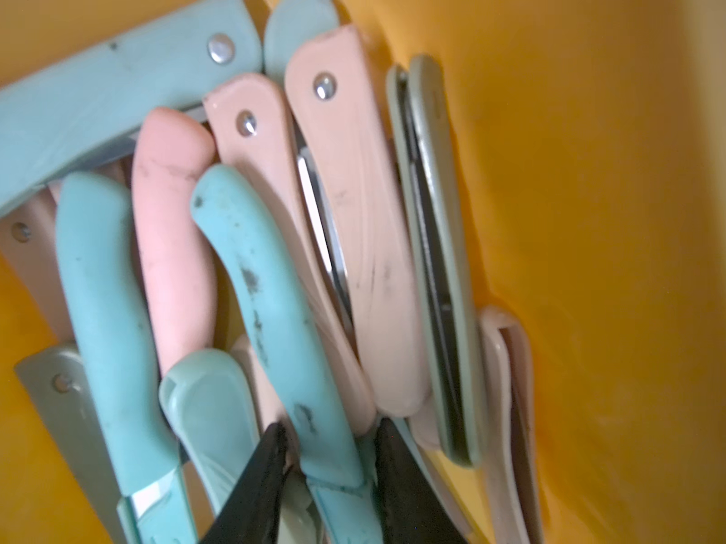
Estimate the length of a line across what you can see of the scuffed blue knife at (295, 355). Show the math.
Physical size ≈ 1.7 cm
Edges: (263, 370), (323, 344)
Size in the image = sqrt((323 - 263)^2 + (370 - 344)^2) = 65 px
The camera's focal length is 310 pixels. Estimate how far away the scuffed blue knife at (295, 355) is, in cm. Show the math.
Depth = focal length * physical size / size in the image = 310 * 1.7 / 65 = 8.1 cm
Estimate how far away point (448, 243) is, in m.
0.073
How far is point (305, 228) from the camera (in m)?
0.079
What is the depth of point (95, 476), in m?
0.093
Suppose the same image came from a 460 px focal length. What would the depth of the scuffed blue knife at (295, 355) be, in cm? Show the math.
Depth = focal length * physical size / size in the image = 460 * 1.7 / 65 = 12.0 cm
